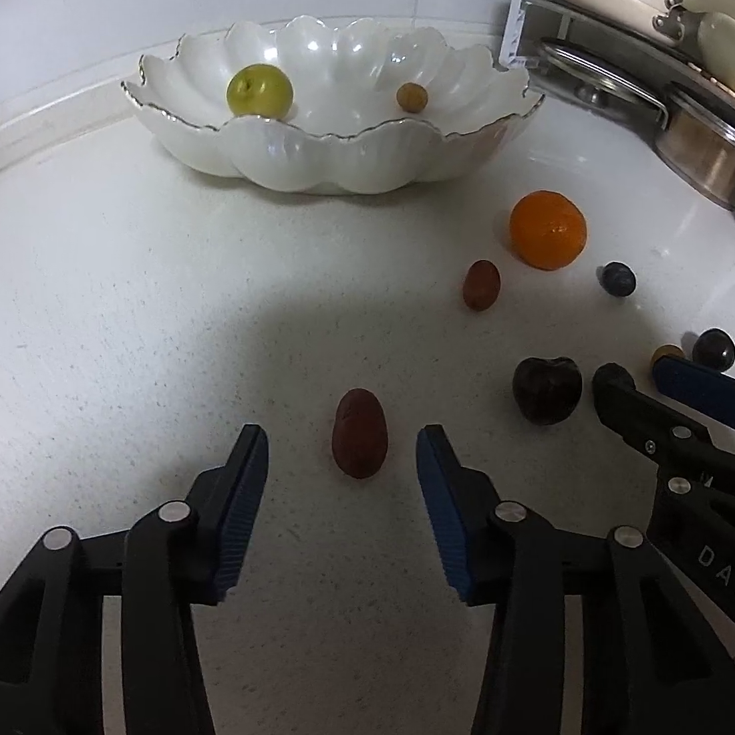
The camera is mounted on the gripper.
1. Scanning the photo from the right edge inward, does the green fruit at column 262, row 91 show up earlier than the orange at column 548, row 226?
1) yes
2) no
2) no
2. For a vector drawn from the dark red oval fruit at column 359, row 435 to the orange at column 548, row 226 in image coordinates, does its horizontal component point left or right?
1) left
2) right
2) right
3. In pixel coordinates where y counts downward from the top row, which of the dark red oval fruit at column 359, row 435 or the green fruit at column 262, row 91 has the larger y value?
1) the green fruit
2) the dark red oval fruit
2) the dark red oval fruit
